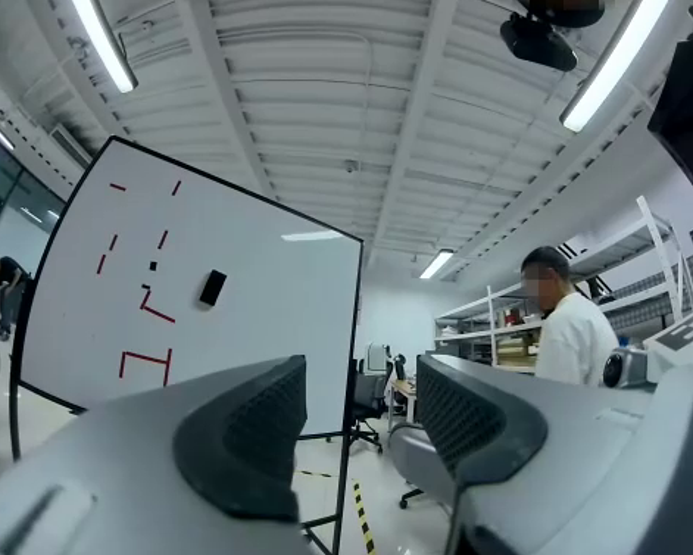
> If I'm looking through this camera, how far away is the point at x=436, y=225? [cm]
Approx. 307.1 cm.
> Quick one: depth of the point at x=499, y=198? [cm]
Approx. 224.7 cm.
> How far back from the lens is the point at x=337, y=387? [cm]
Approx. 89.0 cm.
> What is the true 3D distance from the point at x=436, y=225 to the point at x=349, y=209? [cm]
Approx. 131.6 cm.
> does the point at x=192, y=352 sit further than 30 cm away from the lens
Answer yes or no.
Yes.
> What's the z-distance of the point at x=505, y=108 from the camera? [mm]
Approx. 1199 mm.
